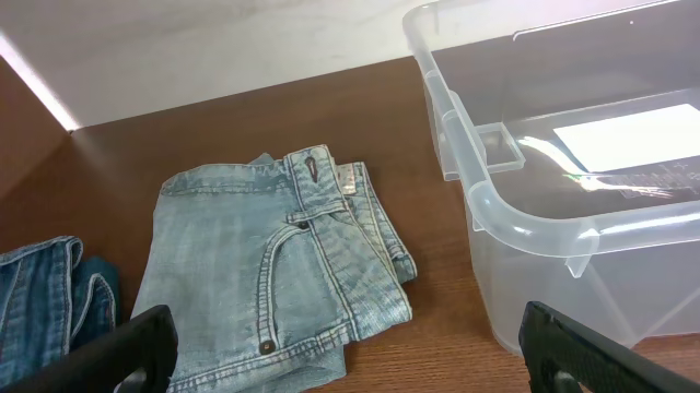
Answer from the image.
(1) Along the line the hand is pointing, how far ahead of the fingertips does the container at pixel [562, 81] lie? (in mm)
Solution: 292 millimeters
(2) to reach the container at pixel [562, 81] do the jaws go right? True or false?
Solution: true
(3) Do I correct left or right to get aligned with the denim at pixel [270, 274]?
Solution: left
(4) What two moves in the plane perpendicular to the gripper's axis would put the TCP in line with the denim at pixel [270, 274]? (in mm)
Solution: 60 millimeters left, 98 millimeters down
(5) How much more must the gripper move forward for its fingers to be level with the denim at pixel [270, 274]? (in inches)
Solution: 5.7 inches
